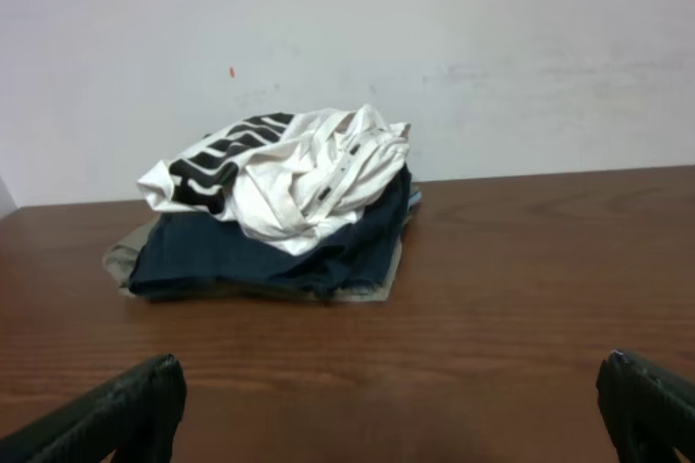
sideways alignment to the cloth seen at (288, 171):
92 millimeters to the left
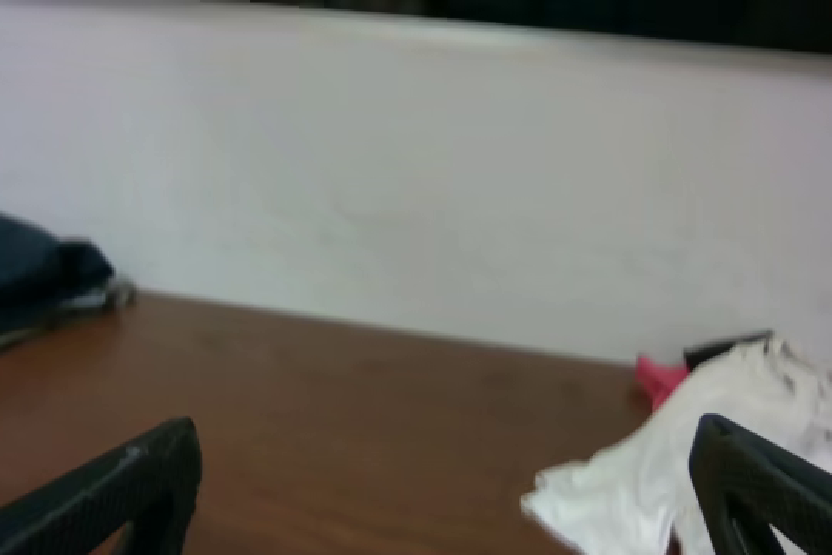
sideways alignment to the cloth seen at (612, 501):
130 millimeters to the right
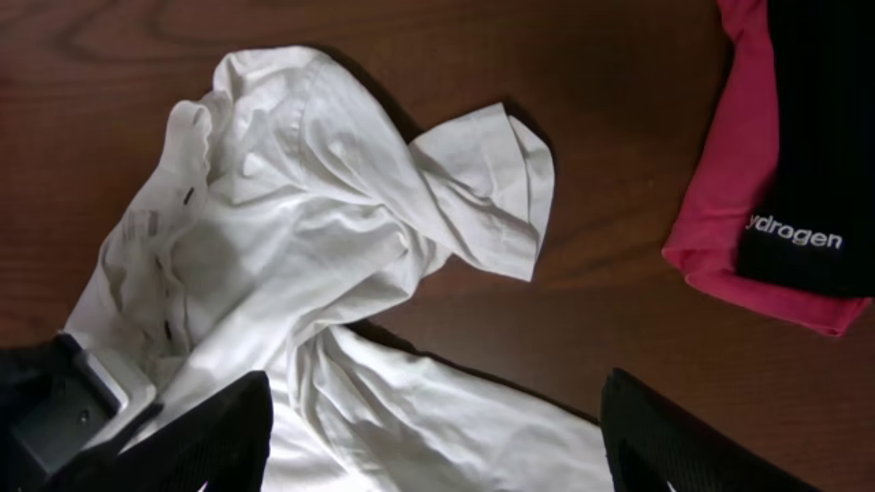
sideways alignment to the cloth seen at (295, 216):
101 millimeters to the left
